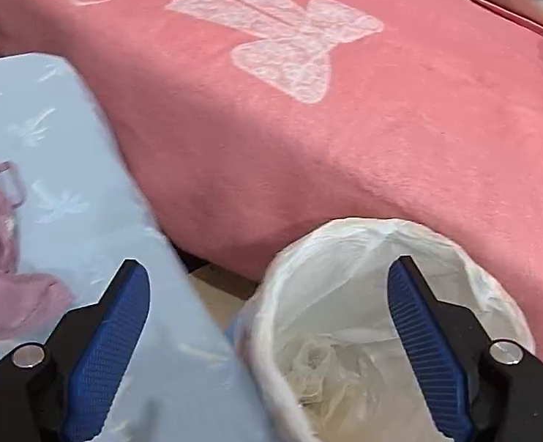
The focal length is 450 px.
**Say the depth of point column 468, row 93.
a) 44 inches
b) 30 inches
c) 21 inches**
c)

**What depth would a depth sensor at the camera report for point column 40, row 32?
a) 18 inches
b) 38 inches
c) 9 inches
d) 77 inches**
a)

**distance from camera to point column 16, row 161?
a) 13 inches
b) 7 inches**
a)

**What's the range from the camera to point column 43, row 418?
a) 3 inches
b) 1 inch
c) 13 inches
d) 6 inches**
a)

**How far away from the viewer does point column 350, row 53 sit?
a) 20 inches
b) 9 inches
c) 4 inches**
a)

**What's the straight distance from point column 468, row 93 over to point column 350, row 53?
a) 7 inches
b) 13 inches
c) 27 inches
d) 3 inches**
a)

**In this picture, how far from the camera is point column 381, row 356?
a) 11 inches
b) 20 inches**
b)

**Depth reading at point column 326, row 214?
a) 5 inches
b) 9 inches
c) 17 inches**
c)

